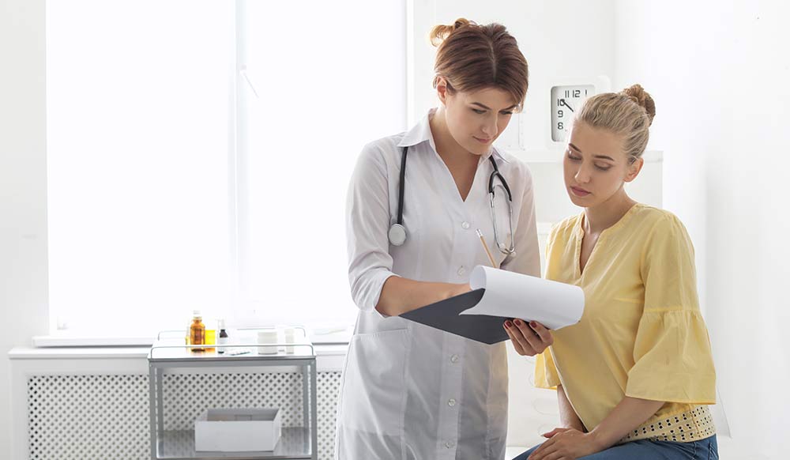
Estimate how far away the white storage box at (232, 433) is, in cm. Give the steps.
Opposite edges: (193, 430), (281, 430)
Real size ~ 30.1 cm
Apparent size = 281 - 193 = 88 px
Focal length ~ 750 px
Distance from the camera = focal length * real size / apparent size = 750 * 30.1 / 88 = 256.5 cm
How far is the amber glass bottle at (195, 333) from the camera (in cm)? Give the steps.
Opposite edges: (197, 310), (197, 350)
Real size ~ 14.7 cm
Apparent size = 350 - 310 = 40 px
Distance from the camera = focal length * real size / apparent size = 750 * 14.7 / 40 = 275.6 cm
